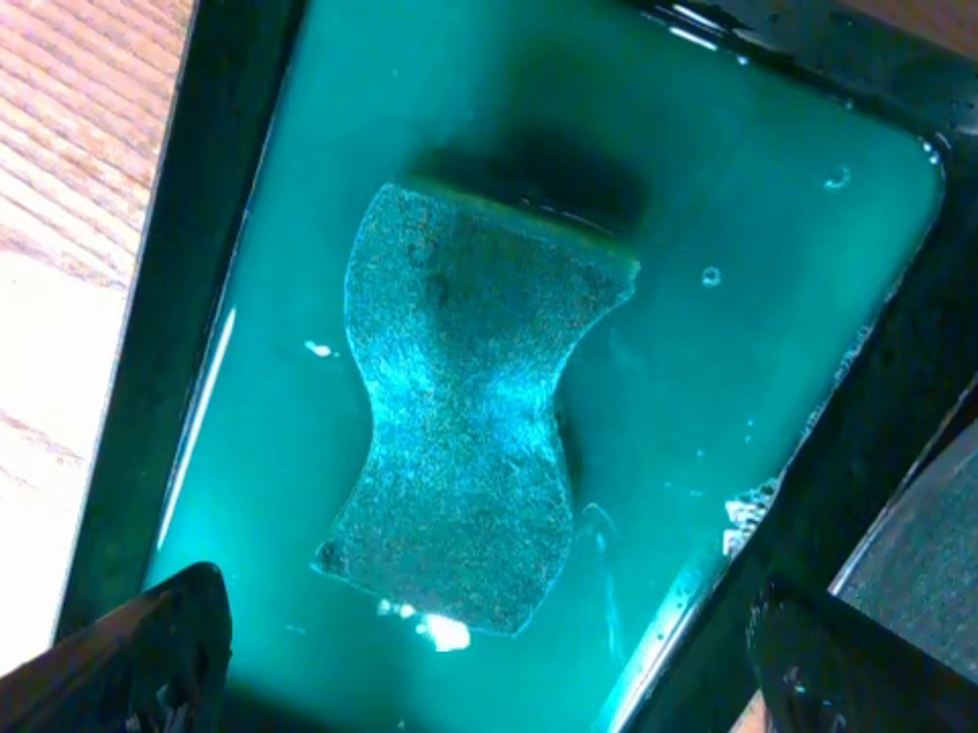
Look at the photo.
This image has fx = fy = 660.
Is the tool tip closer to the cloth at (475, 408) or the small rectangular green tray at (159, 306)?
The cloth is closer.

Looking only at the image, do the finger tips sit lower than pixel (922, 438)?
Yes.

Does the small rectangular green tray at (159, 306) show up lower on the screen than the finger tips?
No.

